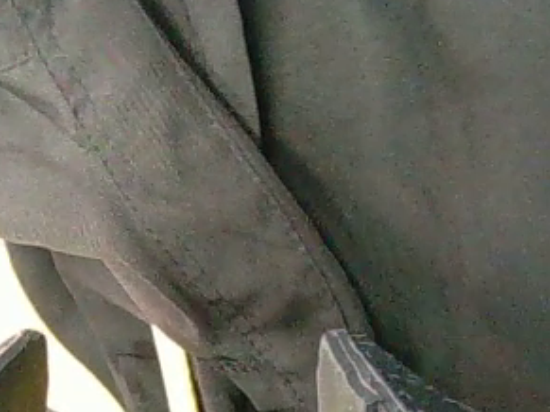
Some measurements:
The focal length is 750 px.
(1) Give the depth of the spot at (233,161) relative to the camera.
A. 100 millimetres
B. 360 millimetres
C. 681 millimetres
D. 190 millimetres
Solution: D
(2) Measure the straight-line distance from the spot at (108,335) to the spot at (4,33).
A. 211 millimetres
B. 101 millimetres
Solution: B
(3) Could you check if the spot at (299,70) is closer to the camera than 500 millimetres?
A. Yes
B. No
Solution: A
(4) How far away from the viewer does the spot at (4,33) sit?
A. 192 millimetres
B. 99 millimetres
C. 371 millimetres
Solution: A
